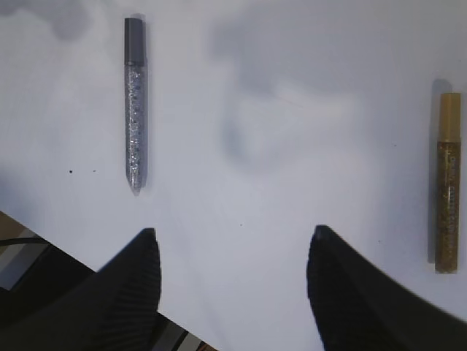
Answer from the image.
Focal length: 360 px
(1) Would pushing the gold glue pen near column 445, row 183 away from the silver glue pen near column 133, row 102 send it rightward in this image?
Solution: Yes
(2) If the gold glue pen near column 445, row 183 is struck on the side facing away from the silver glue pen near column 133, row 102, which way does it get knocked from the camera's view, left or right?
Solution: Left
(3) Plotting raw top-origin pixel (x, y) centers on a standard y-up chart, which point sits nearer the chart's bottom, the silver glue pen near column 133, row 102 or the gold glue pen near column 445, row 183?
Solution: The silver glue pen
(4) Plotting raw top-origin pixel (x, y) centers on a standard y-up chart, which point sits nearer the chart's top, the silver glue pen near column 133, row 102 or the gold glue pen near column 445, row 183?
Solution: The gold glue pen
